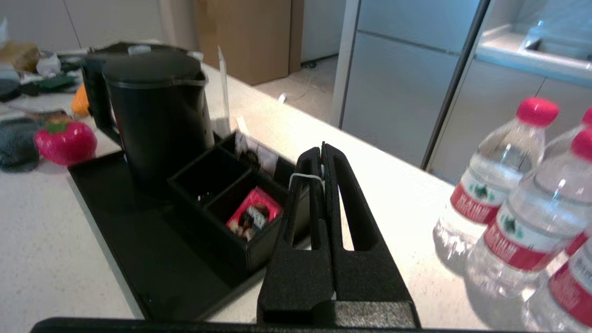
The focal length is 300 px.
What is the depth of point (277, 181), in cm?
40.6
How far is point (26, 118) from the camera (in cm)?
52.8
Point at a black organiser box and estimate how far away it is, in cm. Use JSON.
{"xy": [212, 184], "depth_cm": 45.1}
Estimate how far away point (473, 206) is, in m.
0.346
